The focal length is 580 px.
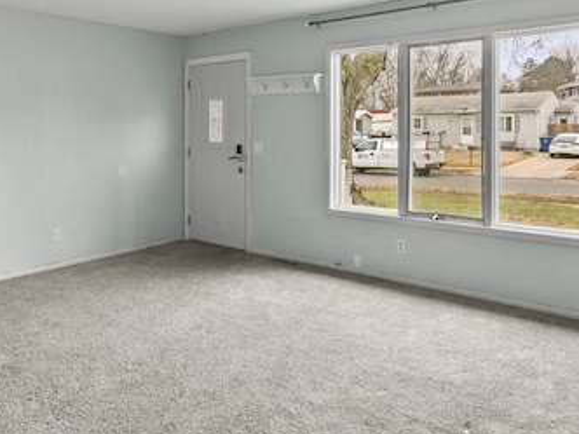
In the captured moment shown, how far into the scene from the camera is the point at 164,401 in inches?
111

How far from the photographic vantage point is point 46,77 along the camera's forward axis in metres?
5.31

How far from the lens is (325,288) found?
4.88 metres

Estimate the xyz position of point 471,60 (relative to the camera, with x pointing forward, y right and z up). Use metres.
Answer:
(4.58, 1.43, 1.23)

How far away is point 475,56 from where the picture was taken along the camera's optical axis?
4553mm

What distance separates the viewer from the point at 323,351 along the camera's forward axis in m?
3.52

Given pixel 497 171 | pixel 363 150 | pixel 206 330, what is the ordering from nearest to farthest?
1. pixel 206 330
2. pixel 497 171
3. pixel 363 150

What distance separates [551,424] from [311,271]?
9.83 ft

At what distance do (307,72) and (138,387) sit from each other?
3545 mm

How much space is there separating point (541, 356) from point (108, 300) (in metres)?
3.06

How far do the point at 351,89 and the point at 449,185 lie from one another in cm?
131

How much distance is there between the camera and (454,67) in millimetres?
4699

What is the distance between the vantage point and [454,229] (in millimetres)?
4703

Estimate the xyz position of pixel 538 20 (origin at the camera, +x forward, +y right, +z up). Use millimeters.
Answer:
(4121, 1748, 1392)

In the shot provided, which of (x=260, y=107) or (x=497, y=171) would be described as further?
(x=260, y=107)

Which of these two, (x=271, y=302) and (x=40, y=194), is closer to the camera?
(x=271, y=302)

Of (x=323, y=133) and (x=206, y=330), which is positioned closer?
(x=206, y=330)

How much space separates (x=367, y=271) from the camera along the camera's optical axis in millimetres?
5319

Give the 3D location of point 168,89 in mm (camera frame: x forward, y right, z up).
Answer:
(6497, -1376, 1442)

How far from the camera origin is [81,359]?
3337 millimetres

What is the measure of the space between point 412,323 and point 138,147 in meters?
3.64

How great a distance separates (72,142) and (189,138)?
147 centimetres

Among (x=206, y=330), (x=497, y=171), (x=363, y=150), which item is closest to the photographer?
(x=206, y=330)
